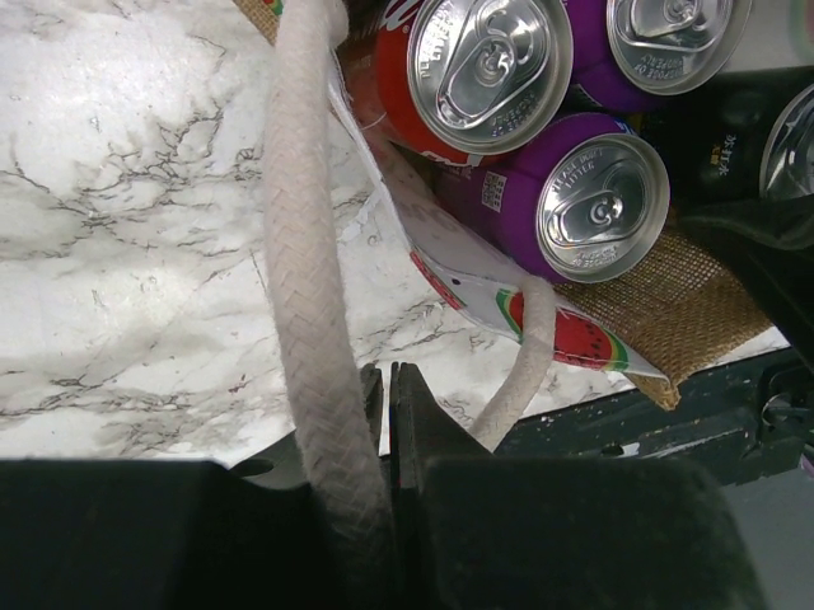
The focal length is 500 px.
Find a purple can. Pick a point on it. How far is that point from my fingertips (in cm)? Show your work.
Where the fingertips would meet: pixel (387, 373), depth ≈ 14.9 cm
Purple can: pixel (575, 206), depth ≈ 17.3 cm
Forward = object depth − fingertip depth = 17.3 − 14.9 = 2.4 cm
Right of the fingertips ≈ 6.4 cm
Down from the fingertips ≈ -5.5 cm
Total distance = √(forward² + right² + down²) = √(2.4² + 6.4² + (-5.5)²) = 8.8 cm
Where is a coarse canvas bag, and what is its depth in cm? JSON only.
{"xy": [654, 324], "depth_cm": 18.0}
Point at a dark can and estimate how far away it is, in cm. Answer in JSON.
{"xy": [735, 140], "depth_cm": 16.1}
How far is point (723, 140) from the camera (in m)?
0.165
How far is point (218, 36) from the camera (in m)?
0.228
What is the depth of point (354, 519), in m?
0.065
